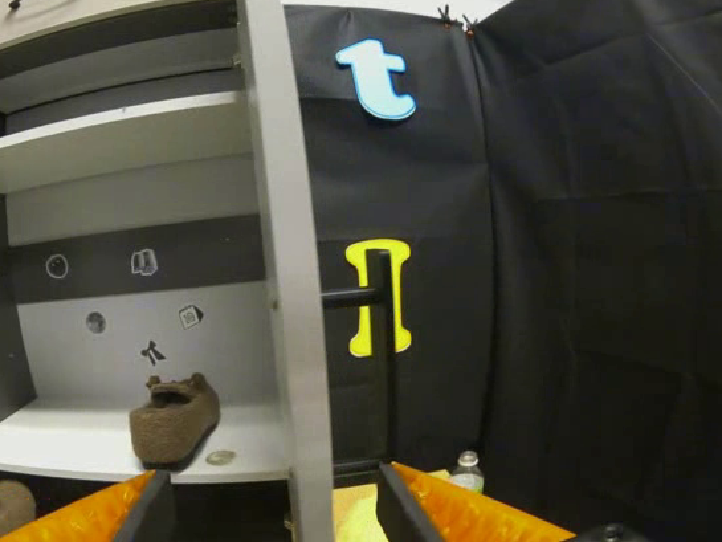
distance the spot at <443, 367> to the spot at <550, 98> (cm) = 87.6
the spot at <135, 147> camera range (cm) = 49.3
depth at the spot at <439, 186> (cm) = 116.0
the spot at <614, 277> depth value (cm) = 83.3
